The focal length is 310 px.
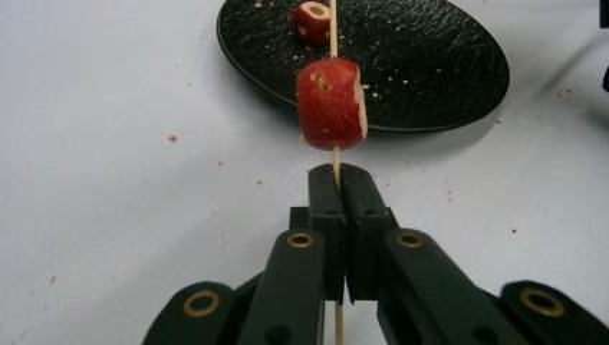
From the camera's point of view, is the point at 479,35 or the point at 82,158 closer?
the point at 82,158

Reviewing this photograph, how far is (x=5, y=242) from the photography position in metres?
0.131

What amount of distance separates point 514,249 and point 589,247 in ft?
0.139

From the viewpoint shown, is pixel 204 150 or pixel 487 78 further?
pixel 487 78

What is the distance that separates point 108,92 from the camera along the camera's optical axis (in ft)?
0.624

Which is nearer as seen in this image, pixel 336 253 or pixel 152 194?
pixel 336 253

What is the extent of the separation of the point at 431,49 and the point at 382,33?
4.1cm

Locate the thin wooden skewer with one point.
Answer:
[333,161]

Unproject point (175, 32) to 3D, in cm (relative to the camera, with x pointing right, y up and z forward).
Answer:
(-9.9, 10.8, 23.8)

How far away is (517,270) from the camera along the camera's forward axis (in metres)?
0.148

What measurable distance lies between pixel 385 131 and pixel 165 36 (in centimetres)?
18.1

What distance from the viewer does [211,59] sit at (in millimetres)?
221

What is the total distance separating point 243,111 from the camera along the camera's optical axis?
0.194m

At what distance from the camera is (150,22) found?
0.794ft

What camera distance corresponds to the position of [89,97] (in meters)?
0.186

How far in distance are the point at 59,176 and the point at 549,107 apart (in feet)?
1.049

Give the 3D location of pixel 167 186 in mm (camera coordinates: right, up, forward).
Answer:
(-69, -7, 155)

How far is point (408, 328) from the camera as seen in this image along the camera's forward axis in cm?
6.4
